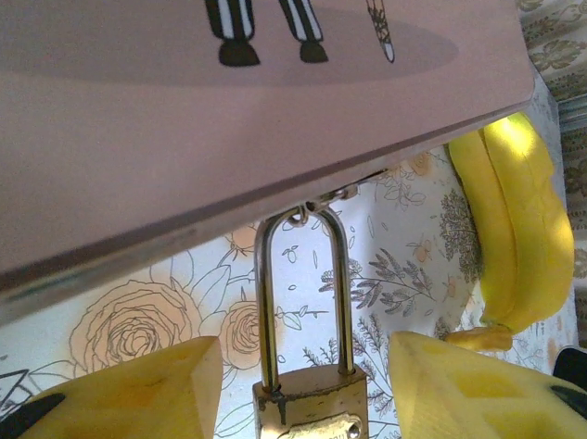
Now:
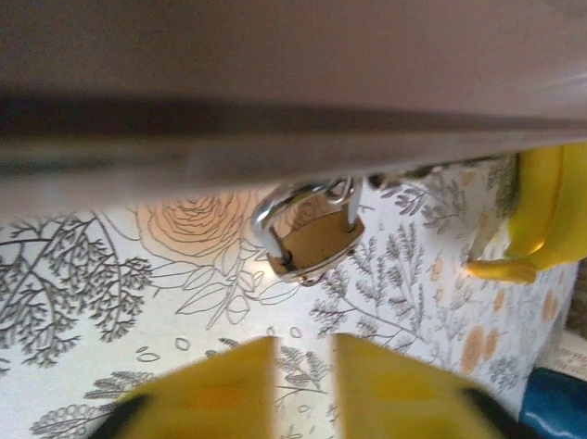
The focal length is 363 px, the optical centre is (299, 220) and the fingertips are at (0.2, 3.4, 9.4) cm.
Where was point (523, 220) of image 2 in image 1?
[492, 281]
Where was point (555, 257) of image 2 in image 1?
[527, 317]
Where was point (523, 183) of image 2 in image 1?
[483, 245]
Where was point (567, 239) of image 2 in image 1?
[536, 292]
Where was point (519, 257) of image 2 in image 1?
[494, 321]
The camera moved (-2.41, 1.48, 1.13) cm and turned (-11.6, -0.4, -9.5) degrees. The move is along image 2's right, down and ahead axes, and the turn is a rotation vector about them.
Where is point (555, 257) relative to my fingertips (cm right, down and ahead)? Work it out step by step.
Same point in image 1: (527, 317)
Lens distortion: small
With the camera's turn undone = (527, 317) rotated by (11.6, 0.4, 9.5) degrees = (508, 277)
Shift in x = 508 - 555 = -47 px
Pixels from centre = 508 - 299 = 209 px
Depth = (focal length × move right - pixels from centre × move ahead) / shift = (363 × (-2.41) - 209 × 1.13) / (-47) = (-874.83 - 236.17) / (-47) = -1111 / (-47) = 23.6 cm
Right of the camera ≈ 16.9 cm
Down from the camera ≈ 2.5 cm
Offset = (right, down, depth) - fingertips = (16.9, 2.5, 23.6) - (0.2, 3.4, 9.4) = (16.7, -0.9, 14.2) cm
Is that point where the fingertips would close? no
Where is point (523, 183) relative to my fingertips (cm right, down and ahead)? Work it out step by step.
Same point in image 1: (483, 245)
Lens distortion: small
With the camera's turn undone = (483, 245) rotated by (11.6, 0.4, 9.5) degrees = (485, 202)
Shift in x = 485 - 523 = -38 px
Pixels from centre = 485 - 299 = 186 px
Depth = (focal length × move right - pixels from centre × move ahead) / shift = (363 × (-2.41) - 186 × 1.13) / (-38) = (-874.83 - 210.18) / (-38) = -1085.01 / (-38) = 28.6 cm
Right of the camera ≈ 17.9 cm
Down from the camera ≈ -2.9 cm
Offset = (right, down, depth) - fingertips = (17.9, -2.9, 28.6) - (0.2, 3.4, 9.4) = (17.7, -6.3, 19.2) cm
Is that point where the fingertips would close? no
